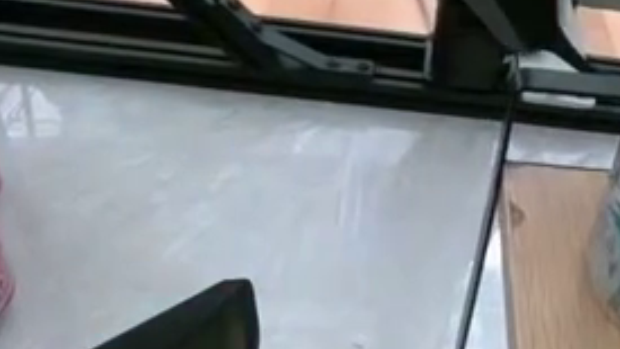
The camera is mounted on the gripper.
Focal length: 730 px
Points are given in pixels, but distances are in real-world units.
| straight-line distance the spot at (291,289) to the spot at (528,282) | 0.206 m |
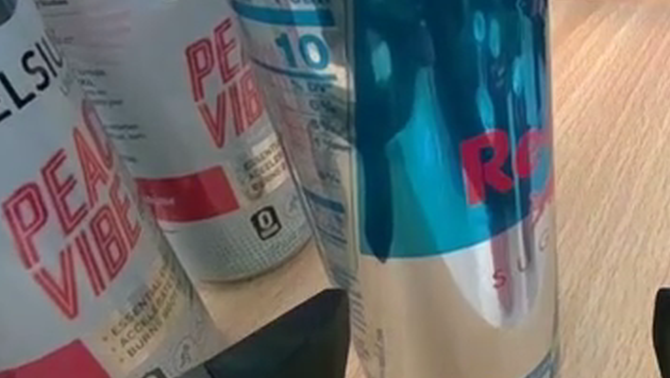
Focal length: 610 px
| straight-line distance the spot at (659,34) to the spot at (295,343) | 0.275 m |
